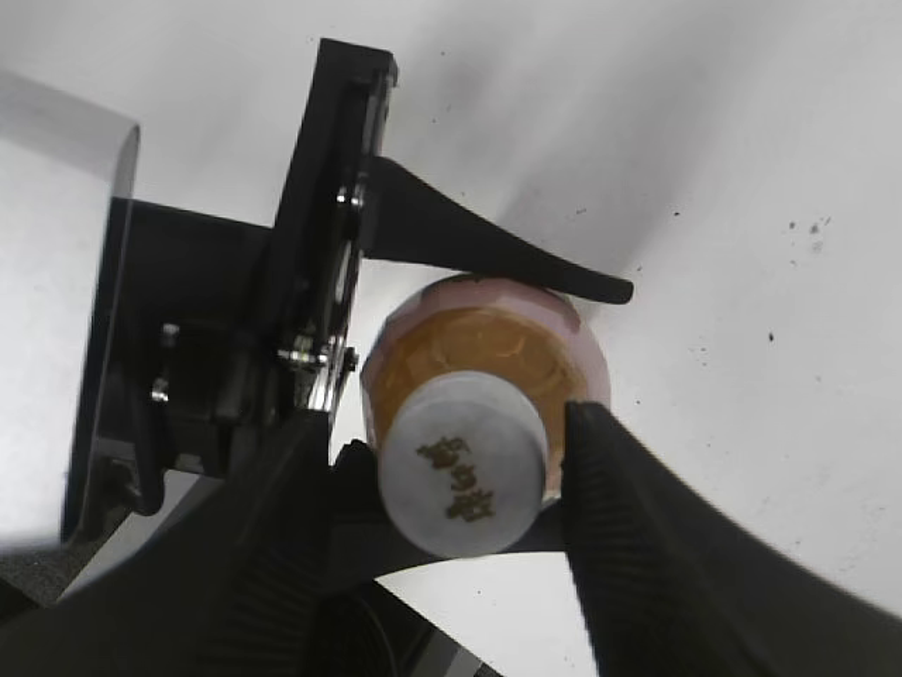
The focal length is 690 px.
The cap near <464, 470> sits 0.016 metres from the gripper's fingertips.
